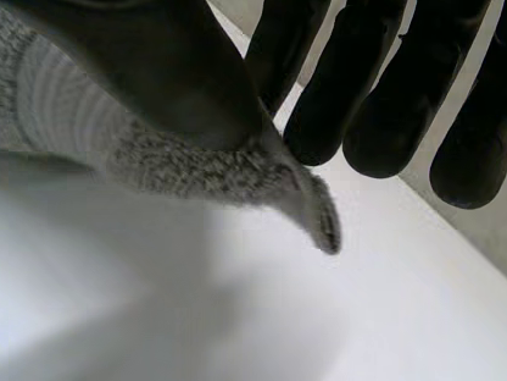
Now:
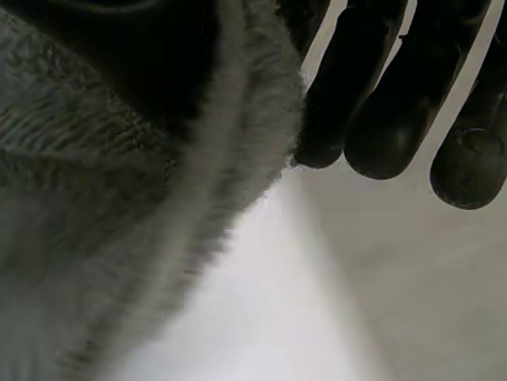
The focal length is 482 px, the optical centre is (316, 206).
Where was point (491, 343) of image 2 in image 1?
out of view
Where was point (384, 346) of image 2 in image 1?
[441, 205]
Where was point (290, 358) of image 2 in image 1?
[376, 216]
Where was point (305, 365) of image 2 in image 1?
[389, 221]
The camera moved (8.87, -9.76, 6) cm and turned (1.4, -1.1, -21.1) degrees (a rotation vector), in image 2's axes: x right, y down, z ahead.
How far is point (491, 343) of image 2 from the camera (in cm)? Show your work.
In image 1: out of view, so can't triangulate
Depth: about 56.0 cm
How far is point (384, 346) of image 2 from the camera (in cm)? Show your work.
In image 1: (441, 205)
Lens distortion: small
Without the rotation = (441, 205) rotated by (-1.4, 1.1, 21.1) degrees = (441, 264)
Disparity in y = 264 - 346 = -82 px
Pixels from centre = 264 - 206 = 58 px
Depth = (focal length * move down - pixels from centre * move ahead) / disparity = (482 * (-9.76) - 58 * 6) / (-82) = (-4704.32 - 348) / (-82) = -5052.32 / (-82) = 61.6 cm
